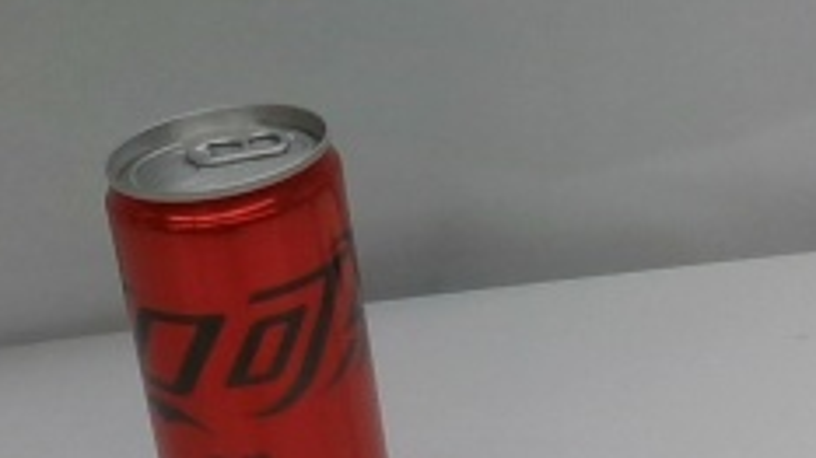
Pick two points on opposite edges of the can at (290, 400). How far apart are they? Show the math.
Physical size ≈ 5.2 cm
Endpoints: (153, 421), (371, 388)
Size in pixels = √((371 − 153)² + (421 − 388)²) = 220 px
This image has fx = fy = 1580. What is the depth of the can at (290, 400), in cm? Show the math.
Distance = focal length × physical size ÷ size in pixels = 1580 × 5.2 ÷ 220 = 37.3 cm
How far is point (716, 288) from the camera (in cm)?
58.0
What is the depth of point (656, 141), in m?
0.620
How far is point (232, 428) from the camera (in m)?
0.361
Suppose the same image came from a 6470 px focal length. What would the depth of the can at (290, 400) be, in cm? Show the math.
Distance = focal length × physical size ÷ size in pixels = 6470 × 5.2 ÷ 220 = 152.9 cm
